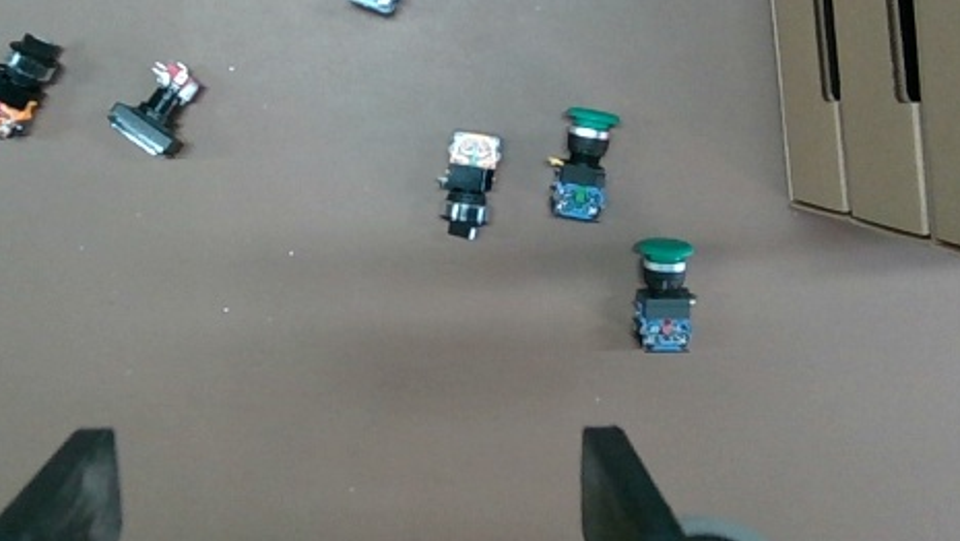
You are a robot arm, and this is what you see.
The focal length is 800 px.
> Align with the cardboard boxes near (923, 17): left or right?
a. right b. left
a
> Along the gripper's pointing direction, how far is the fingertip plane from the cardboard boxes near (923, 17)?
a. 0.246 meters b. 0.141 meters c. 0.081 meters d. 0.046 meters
a
